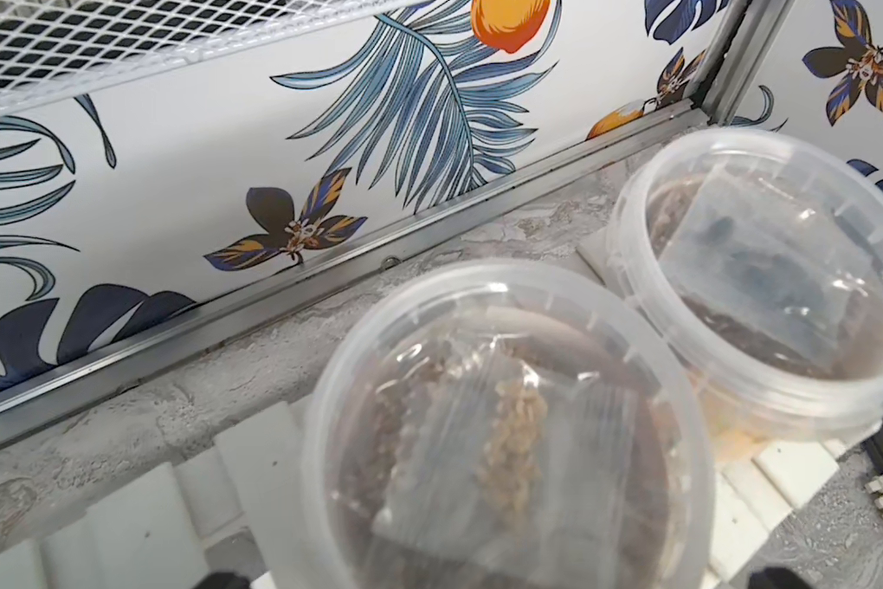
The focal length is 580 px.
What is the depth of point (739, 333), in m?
0.12
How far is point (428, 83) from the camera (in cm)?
46.5
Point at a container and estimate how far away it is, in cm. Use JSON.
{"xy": [776, 268], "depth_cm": 12.7}
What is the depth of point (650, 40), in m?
0.59
